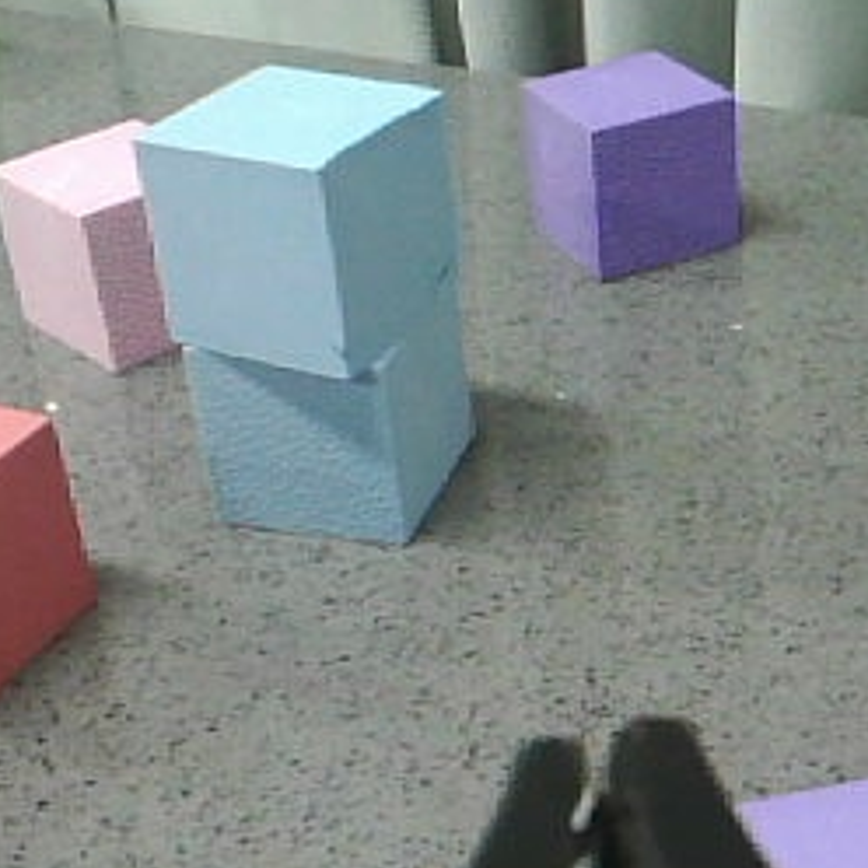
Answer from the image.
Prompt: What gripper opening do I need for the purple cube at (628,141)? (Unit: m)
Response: 0.078 metres

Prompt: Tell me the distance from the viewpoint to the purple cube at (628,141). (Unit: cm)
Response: I'd say 60.7 centimetres.

